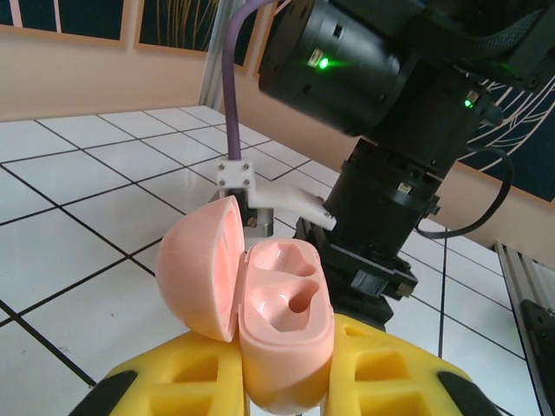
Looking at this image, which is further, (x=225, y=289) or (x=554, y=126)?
(x=554, y=126)

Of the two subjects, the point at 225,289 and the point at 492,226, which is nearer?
the point at 225,289

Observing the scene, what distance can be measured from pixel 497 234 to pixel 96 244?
0.712 m

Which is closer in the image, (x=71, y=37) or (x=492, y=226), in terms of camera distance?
(x=71, y=37)

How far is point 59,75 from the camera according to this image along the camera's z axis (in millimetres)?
529

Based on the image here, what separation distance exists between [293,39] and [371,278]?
127 mm

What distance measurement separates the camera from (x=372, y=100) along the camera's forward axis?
16.9 cm

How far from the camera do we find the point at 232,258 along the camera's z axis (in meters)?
0.084

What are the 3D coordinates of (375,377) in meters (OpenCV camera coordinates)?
(0.021, 0.035, 0.071)

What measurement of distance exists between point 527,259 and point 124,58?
84.8 centimetres

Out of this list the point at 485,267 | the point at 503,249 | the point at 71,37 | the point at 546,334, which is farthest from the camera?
the point at 503,249

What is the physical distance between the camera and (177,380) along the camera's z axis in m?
0.067

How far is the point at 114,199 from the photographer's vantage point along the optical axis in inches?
15.40

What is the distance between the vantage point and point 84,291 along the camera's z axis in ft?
0.902

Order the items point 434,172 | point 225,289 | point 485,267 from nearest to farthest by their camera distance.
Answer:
point 225,289 → point 434,172 → point 485,267

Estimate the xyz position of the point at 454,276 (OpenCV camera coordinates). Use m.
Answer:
(0.263, 0.098, 0.500)

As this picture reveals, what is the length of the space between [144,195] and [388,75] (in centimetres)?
33.5

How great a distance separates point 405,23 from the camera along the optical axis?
6.33 inches

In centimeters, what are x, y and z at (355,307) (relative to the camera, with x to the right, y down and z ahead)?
(4.7, 5.7, 20.0)

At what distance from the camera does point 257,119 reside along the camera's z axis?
84.3 centimetres

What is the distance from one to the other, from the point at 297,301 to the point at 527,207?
73.8 cm

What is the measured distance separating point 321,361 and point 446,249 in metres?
0.580

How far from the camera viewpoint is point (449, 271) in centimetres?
51.0
